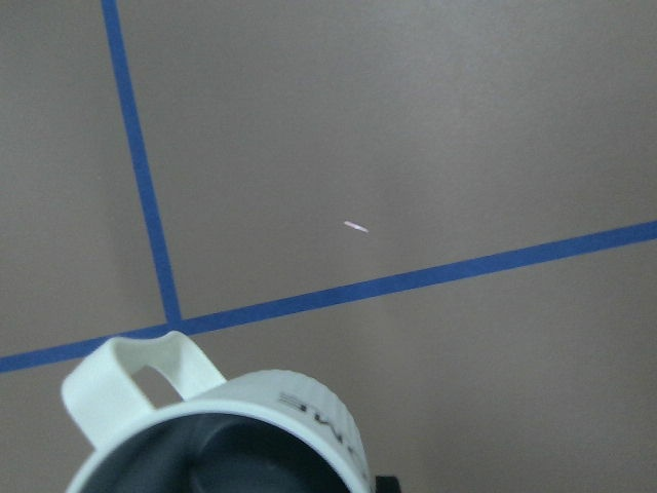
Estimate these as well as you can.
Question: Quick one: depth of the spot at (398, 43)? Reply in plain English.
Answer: Measured from the camera, the spot at (398, 43) is 11.1 in away.

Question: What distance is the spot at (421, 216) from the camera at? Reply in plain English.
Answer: The spot at (421, 216) is at a depth of 10.8 in.

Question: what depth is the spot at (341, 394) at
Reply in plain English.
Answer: In camera coordinates, the spot at (341, 394) has a depth of 10.9 in.

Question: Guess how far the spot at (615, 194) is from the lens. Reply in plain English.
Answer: The range from the camera to the spot at (615, 194) is 10.3 in.

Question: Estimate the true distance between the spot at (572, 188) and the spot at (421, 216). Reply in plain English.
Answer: The Euclidean distance from the spot at (572, 188) to the spot at (421, 216) measures 3.3 in.

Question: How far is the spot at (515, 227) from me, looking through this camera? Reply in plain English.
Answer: The distance from the camera to the spot at (515, 227) is 10.6 in.

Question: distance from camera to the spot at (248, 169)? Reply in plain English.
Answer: The distance from the camera to the spot at (248, 169) is 11.4 in.

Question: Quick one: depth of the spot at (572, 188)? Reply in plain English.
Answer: In camera coordinates, the spot at (572, 188) has a depth of 10.4 in.

